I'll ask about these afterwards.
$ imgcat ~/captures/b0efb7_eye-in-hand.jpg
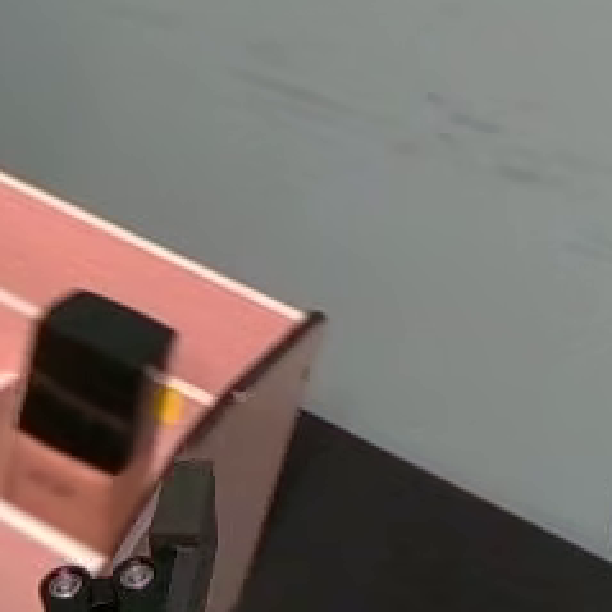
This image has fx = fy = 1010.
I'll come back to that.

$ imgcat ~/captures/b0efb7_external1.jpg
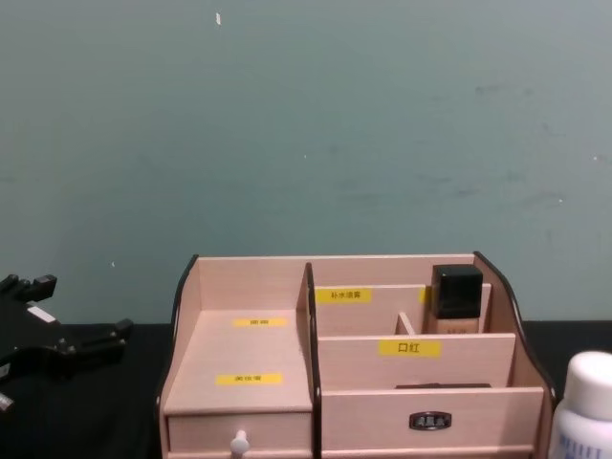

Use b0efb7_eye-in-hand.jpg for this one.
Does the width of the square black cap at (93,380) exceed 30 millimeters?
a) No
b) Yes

b)

